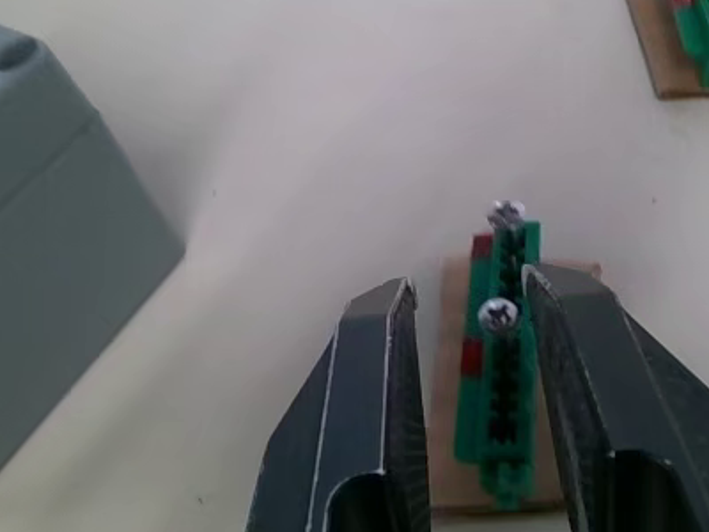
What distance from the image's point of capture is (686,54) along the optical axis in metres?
0.152

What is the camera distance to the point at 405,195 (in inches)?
5.74

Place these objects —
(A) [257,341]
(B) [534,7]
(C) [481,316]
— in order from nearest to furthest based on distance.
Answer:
(C) [481,316], (A) [257,341], (B) [534,7]

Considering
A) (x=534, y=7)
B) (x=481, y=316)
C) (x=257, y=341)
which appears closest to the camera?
(x=481, y=316)

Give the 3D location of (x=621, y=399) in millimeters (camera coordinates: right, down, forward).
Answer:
(27, 13, 68)

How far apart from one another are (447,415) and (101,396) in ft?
0.210

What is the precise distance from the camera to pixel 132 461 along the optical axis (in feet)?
0.413

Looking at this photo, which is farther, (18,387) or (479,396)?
(18,387)

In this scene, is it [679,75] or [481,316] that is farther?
[679,75]

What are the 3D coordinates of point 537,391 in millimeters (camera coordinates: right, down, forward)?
(29, 19, 106)

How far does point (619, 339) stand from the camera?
76 mm

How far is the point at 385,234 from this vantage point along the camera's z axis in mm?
142

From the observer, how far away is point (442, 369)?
0.125 meters

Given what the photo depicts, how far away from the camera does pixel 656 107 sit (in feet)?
0.484

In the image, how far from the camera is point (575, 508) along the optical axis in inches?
2.91

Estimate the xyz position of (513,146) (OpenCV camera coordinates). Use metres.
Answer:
(0.034, -0.026, 0.148)

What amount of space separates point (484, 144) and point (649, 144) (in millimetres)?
35

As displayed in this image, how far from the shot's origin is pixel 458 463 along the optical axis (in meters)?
0.116

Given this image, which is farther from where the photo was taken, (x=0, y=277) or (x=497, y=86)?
(x=497, y=86)

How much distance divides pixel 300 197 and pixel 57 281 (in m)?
0.050

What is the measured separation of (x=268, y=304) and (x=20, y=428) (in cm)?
5.3

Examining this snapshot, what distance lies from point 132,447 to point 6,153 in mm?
54

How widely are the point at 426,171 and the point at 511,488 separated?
2.75 inches
